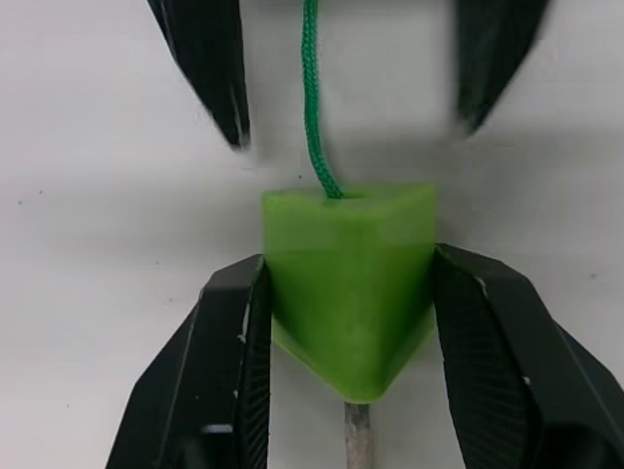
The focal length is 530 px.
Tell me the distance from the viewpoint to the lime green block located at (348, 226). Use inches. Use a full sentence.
Seen from the camera, the lime green block located at (348, 226) lies at a depth of 3.0 inches.
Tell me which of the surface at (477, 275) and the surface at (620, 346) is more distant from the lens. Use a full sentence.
Between the surface at (477, 275) and the surface at (620, 346), the greater distance from the camera belongs to the surface at (620, 346).
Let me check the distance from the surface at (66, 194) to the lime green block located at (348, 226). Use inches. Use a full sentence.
A string stretched from the surface at (66, 194) to the lime green block located at (348, 226) would measure 2.6 inches.
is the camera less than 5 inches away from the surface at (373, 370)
yes
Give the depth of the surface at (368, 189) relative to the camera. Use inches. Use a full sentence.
The depth of the surface at (368, 189) is 3.9 inches.
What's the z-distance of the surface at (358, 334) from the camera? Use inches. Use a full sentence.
Relative to the camera, the surface at (358, 334) sits at a depth of 3.1 inches.
